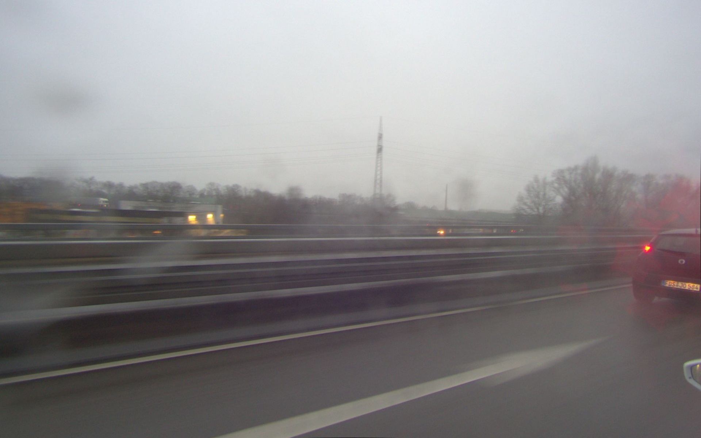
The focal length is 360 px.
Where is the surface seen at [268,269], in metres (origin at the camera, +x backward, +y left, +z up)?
(-5.47, 1.29, -0.70)

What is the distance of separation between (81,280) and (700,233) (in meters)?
8.67

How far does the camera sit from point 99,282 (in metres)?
4.43

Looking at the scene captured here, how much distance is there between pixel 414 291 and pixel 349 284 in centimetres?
120

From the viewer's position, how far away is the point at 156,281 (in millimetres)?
4672

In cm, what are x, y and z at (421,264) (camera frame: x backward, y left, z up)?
(-696, -132, -79)

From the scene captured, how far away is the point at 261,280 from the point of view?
5366 millimetres

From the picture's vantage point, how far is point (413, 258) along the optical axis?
7.52 meters

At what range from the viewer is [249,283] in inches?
207

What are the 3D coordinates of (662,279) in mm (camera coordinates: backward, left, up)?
(-5538, -4757, -861)

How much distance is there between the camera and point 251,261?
6094 millimetres

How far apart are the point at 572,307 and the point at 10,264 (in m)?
8.05

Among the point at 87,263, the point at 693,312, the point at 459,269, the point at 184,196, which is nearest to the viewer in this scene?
the point at 87,263

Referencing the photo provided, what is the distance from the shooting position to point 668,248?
18.4ft

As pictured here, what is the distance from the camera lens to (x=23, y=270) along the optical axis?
4.51 metres

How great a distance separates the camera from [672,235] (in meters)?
5.55

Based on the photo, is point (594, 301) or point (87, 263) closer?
point (87, 263)

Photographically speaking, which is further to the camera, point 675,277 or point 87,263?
point 675,277

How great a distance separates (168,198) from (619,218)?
4158 cm

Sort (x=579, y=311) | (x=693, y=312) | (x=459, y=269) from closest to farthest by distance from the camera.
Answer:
(x=693, y=312)
(x=579, y=311)
(x=459, y=269)

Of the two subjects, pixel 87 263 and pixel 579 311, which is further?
pixel 579 311

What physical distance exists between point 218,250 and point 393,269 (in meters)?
3.08

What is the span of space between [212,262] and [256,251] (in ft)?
2.64
